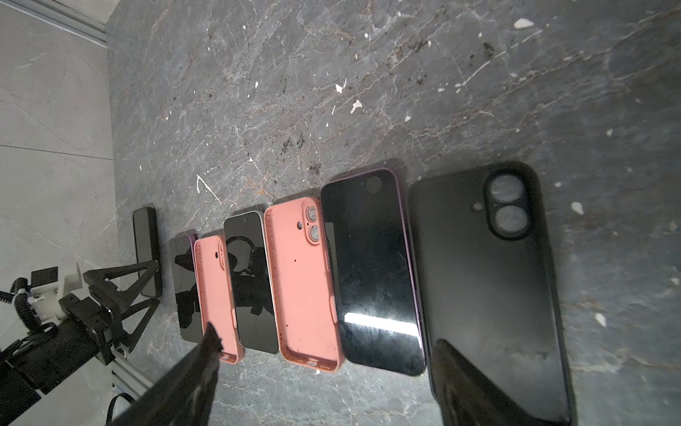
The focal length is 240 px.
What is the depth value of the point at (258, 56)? I'd estimate 10.5 in.
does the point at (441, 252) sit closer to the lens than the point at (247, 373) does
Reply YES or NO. YES.
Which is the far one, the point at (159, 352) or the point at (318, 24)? Probably the point at (159, 352).
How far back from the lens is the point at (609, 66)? Close to 4.9 in.
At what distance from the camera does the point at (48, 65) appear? The point at (48, 65) sits about 20.4 in away.
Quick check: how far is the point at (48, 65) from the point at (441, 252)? Close to 33.0 in.
